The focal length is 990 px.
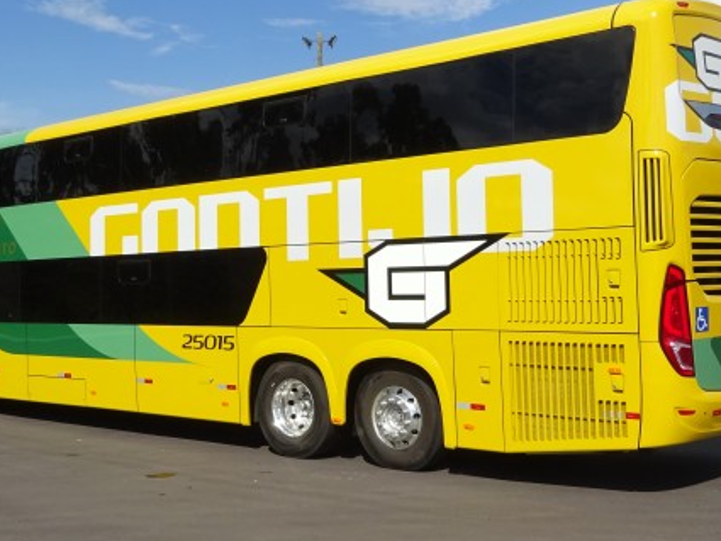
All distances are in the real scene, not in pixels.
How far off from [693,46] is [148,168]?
634 centimetres

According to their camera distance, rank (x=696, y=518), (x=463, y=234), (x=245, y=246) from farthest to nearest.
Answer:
(x=245, y=246) > (x=463, y=234) > (x=696, y=518)

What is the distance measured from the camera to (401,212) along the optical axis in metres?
9.24

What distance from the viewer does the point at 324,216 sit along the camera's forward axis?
32.3 ft

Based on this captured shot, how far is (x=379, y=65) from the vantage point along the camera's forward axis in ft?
31.3

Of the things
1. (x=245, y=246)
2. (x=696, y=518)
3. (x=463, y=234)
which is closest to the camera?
(x=696, y=518)

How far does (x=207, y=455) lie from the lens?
423 inches

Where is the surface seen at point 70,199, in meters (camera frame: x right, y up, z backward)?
(-3.76, 0.92, -12.61)

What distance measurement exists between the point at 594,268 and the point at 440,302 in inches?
61.5

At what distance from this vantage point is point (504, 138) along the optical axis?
8.51 m

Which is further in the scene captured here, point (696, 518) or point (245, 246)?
point (245, 246)

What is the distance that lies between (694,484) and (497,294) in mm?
2396

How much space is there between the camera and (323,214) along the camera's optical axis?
32.3 ft

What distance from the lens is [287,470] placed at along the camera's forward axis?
9656mm

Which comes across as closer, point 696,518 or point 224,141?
point 696,518

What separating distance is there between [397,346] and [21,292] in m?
6.64

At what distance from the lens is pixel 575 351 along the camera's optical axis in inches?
316

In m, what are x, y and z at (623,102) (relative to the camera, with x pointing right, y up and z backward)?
(2.06, 1.32, -7.83)

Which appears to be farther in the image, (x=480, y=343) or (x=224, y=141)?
(x=224, y=141)

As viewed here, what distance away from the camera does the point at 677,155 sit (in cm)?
774

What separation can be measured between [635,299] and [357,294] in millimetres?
2851

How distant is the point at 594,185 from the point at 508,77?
1278 millimetres

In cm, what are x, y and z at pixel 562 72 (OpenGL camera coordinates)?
(165, 163, -815)
